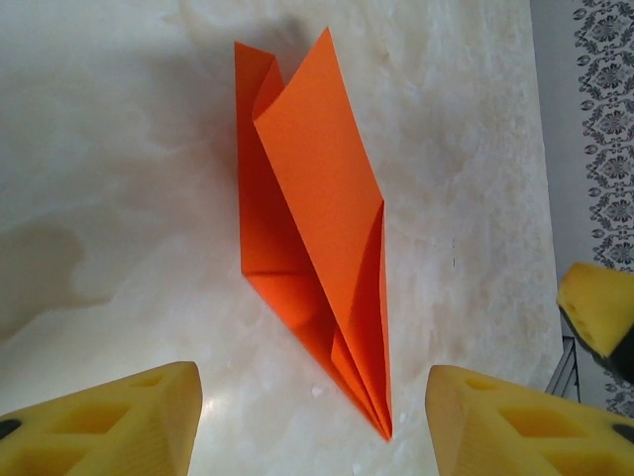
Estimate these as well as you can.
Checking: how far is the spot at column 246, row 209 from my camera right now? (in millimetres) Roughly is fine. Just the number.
155
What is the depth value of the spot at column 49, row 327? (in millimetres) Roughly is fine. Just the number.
105
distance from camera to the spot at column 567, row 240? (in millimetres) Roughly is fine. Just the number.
571
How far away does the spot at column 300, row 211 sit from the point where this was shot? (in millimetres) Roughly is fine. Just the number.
128
